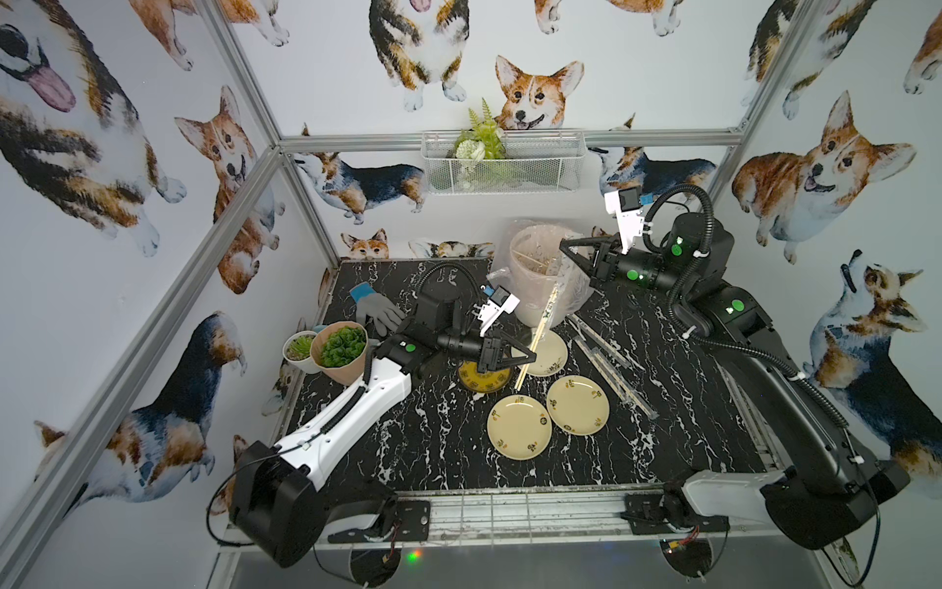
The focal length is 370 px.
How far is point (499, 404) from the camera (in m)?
0.901
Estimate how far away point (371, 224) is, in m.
1.174
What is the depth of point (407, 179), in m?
1.063
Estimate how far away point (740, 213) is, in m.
0.997
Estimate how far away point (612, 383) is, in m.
0.946
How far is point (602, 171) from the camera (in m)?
1.060
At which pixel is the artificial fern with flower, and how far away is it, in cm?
(481, 155), 83.1 cm
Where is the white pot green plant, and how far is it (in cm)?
(297, 346), 89.5 cm
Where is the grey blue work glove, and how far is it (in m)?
(368, 303), 1.137 m
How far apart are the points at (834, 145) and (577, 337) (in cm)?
68.8
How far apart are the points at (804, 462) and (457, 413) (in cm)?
66.8
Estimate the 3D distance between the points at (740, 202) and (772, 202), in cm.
11.6
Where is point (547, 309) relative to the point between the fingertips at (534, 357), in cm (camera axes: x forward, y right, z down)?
-0.9, 2.3, -8.6
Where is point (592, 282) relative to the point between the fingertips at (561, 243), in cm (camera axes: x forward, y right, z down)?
-5.7, 3.6, 6.6
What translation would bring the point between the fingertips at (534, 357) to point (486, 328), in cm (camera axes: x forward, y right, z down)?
-3.0, -8.4, -5.4
